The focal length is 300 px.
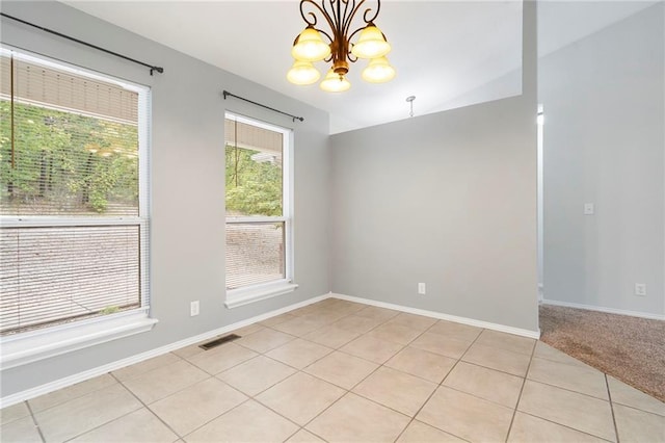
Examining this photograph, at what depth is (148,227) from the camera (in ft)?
8.11

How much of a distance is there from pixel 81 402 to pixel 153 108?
2.12 meters

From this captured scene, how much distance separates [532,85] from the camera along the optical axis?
2.77 metres

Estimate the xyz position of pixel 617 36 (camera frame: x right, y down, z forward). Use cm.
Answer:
(320, -207, 341)

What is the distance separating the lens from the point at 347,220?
13.5 feet

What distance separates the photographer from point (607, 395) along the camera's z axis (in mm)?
1907

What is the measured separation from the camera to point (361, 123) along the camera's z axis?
5.05m

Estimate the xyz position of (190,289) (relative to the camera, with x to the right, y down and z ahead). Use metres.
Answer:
(-1.27, 0.61, 2.73)

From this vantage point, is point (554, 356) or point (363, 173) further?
point (363, 173)

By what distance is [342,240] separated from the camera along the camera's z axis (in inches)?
164

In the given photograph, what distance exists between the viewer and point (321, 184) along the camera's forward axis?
13.6ft

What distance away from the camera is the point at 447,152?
129 inches

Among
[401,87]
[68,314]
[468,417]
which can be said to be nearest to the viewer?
[468,417]

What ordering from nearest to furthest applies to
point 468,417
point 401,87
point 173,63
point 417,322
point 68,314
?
point 468,417 < point 68,314 < point 173,63 < point 417,322 < point 401,87

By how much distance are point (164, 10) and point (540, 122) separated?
4.36 metres

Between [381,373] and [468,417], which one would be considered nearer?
[468,417]

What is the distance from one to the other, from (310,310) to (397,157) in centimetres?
213

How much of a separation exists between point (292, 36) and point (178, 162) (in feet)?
4.87

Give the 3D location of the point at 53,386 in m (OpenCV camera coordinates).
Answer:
(-1.83, 1.08, 1.99)

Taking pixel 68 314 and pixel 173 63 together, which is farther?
pixel 173 63

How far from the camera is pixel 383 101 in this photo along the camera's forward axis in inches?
167

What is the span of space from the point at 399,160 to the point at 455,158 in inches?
25.5

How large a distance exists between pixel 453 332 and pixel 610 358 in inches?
46.1
